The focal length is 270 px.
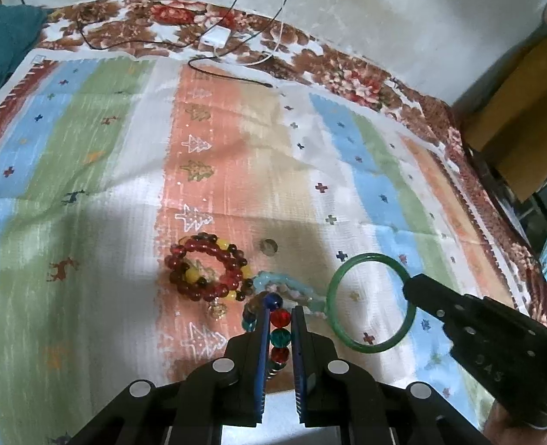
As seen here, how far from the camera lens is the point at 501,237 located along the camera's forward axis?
2.387 ft

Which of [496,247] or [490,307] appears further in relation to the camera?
[496,247]

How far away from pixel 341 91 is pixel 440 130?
0.547 m

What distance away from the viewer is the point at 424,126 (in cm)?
89.8

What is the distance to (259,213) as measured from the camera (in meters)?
0.337

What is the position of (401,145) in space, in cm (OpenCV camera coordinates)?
(37.3, -23.7, 70.8)

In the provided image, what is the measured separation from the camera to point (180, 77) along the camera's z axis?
1.450 feet

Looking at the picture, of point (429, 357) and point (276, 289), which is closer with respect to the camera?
point (276, 289)

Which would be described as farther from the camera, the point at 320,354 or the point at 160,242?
the point at 160,242

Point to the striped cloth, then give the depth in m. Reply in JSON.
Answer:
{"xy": [101, 172], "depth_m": 0.269}

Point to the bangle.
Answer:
(367, 303)

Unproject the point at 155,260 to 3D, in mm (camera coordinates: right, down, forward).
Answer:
(-117, 36, 246)

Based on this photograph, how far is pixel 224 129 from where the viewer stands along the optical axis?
0.408m

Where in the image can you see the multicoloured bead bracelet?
[280, 333]

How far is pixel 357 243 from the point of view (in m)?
0.372

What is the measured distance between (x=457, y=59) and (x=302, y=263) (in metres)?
1.277

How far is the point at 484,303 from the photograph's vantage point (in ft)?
0.491

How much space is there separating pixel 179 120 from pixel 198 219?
186 millimetres

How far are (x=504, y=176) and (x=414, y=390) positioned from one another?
1.243m

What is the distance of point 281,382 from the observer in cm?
22.3

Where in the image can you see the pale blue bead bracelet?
(288,288)
